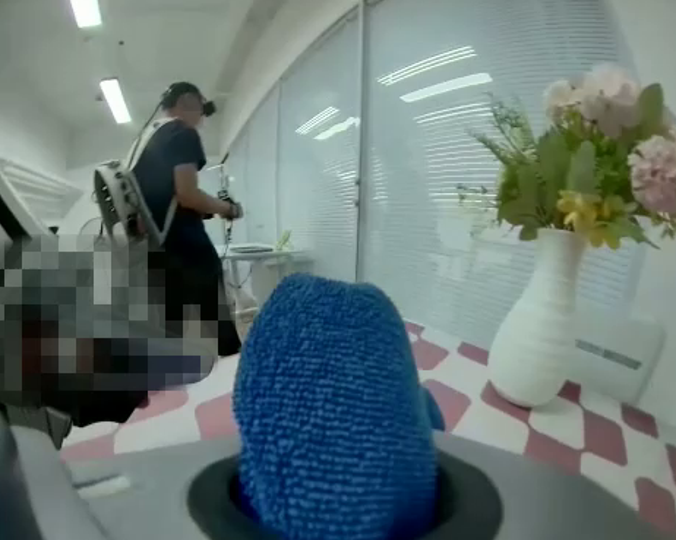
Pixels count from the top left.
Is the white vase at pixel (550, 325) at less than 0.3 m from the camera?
Yes

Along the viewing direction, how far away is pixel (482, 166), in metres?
0.656 m

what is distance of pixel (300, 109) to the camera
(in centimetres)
158.8 cm

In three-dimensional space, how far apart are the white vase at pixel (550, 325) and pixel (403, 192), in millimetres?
859 mm

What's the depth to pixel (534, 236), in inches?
8.5 in

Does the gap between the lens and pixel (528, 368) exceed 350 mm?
No

